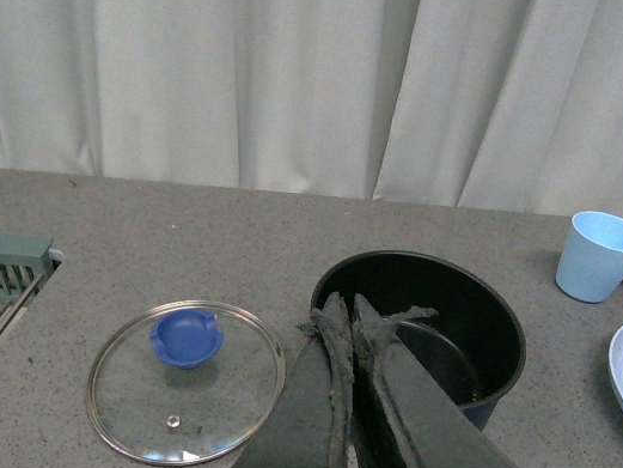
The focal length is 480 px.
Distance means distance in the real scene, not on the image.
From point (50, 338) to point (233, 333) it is 17.4cm.
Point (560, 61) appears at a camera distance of 57.1cm.
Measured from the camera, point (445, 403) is 7.0cm away.
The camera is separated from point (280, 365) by 43.6cm.
